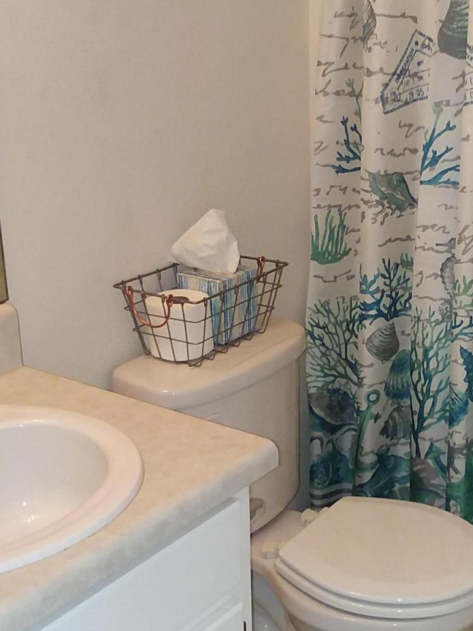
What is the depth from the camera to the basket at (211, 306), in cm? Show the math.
Edges: (132, 320), (287, 263)
Actual size across the view ≈ 32.6 cm
Size in the image = √((287 - 132)² + (320 - 263)²) = 165 px
Focal length ≈ 1030 px
Depth = focal length × actual size / size in the image = 1030 × 32.6 / 165 = 203.5 cm
